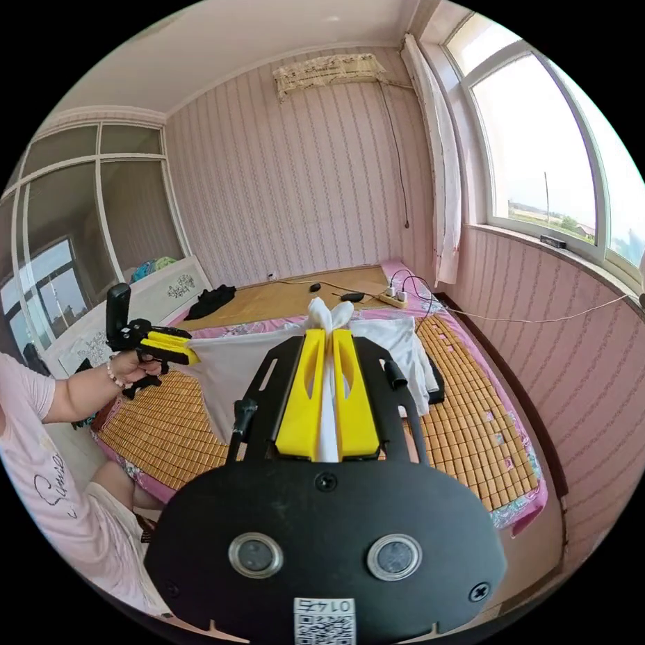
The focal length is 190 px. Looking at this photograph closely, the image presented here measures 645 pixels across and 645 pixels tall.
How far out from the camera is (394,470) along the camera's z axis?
0.04m

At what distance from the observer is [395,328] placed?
0.61 m

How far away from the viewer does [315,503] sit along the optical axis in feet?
0.12

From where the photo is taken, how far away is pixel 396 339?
1.906ft
